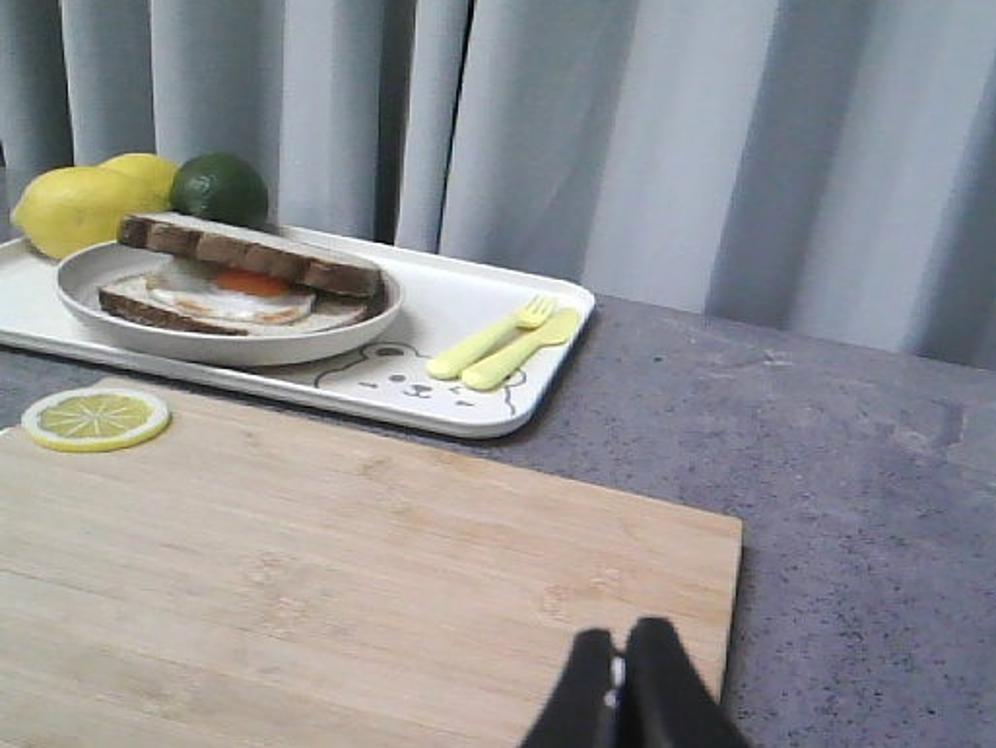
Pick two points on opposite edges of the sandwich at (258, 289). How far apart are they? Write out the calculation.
Physical size ≈ 13.0 cm
Opposite edges: (155, 268), (374, 313)
Apparent size = √((374 − 155)² + (313 − 268)²) = 224 px
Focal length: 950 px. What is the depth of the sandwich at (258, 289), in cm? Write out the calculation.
Distance from the camera = focal length × physical size / apparent size = 950 × 13.0 / 224 = 55.1 cm
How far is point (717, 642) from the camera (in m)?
0.367
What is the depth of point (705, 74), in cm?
71.8
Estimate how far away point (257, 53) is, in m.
0.791
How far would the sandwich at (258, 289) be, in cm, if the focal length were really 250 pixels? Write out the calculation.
Distance from the camera = focal length × physical size / apparent size = 250 × 13.0 / 224 = 14.5 cm
